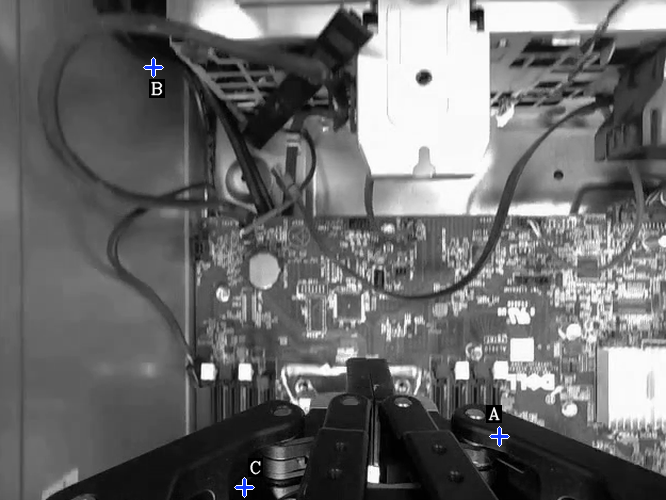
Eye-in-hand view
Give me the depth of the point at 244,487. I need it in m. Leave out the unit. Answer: 0.094
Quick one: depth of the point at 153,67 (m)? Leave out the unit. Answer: 0.201
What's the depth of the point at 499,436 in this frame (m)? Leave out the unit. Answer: 0.094
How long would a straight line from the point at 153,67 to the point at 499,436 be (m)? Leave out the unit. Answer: 0.209
